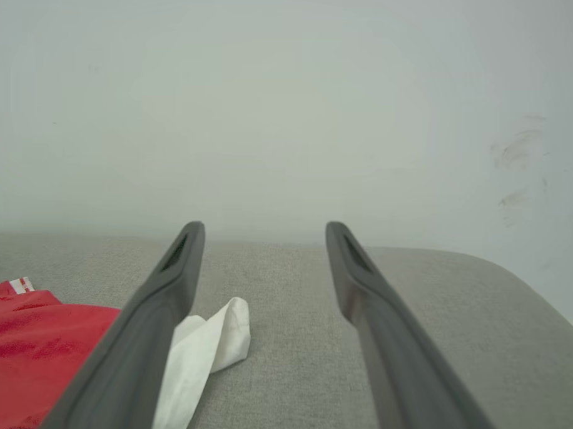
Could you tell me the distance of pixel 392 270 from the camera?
1.312ft

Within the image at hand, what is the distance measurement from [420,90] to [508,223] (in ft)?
1.048

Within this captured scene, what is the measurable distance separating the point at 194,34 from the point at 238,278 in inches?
16.13

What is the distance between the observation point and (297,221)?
62.5cm

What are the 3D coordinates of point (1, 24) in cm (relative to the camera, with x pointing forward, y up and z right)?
(48.2, 34.4, -51.2)

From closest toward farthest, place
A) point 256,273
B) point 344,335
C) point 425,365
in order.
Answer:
1. point 425,365
2. point 344,335
3. point 256,273

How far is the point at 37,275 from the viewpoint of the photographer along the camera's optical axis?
0.348 metres

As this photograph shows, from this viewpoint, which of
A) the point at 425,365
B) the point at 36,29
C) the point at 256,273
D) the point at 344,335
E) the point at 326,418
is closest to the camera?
the point at 425,365

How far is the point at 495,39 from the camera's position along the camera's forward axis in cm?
49.0

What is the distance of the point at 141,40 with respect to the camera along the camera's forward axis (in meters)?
0.494

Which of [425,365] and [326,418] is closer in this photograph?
[425,365]

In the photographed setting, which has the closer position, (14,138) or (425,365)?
(425,365)

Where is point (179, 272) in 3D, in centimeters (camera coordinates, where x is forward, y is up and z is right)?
(8.4, -1.6, -3.0)

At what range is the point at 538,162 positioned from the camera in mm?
566

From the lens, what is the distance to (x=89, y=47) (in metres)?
0.498

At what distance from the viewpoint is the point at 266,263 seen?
1.308 ft

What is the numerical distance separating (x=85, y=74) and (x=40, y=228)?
0.375m

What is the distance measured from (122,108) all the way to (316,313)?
502mm

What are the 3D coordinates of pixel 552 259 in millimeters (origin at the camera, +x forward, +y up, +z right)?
(647, -92, 541)

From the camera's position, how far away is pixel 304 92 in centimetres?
52.6

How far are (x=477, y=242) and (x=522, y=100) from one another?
270 mm

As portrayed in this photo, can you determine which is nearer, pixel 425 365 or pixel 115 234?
pixel 425 365

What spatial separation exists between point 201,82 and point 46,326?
0.437m
